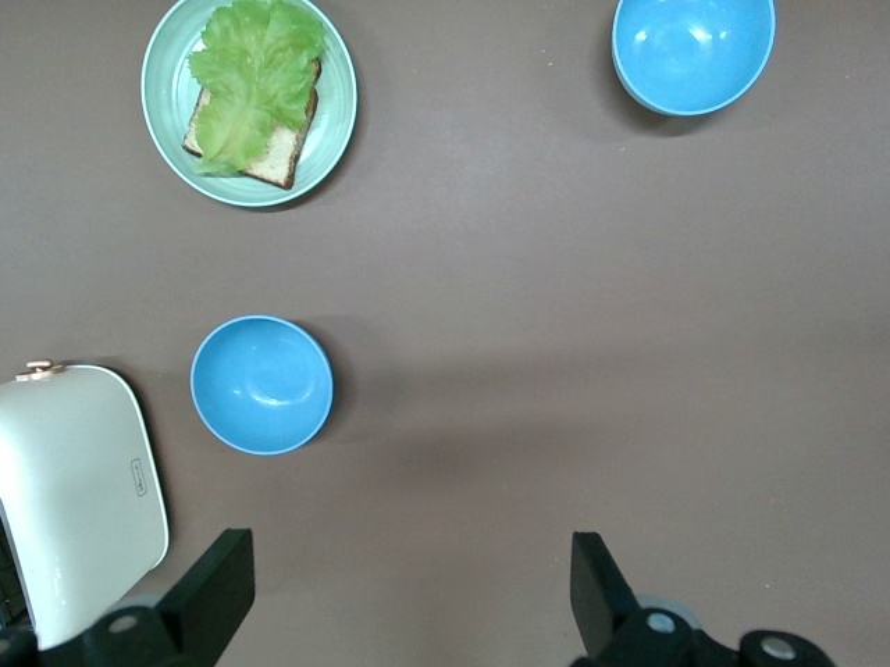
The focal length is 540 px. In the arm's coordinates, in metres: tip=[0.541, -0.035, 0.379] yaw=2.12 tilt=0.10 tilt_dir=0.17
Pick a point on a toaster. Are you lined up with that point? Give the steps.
Toaster: pixel (81, 503)
Where the gripper would land: (453, 331)
Gap right in the image ≈ -0.318 m
Gap up in the image ≈ -0.124 m
Image right, in the arm's axes = (cos(yaw), sin(yaw)) = (cos(2.12), sin(2.12)) = (-0.522, 0.853)
Image up, in the arm's axes = (-sin(yaw), cos(yaw)) = (-0.853, -0.522)
Move = gap right × image right + gap up × image up = -0.318 × (-0.522, 0.853) + (-0.124) × (-0.853, -0.522) = (0.272, -0.207) m
Goal = tip + move = (0.541, -0.035) + (0.272, -0.207) = (0.813, -0.242) m
Length of the move = √(0.272² + (-0.207)²) = 0.342 m
Lined up (within 0.02 m)? 0.342 ≥ 0.02, so no
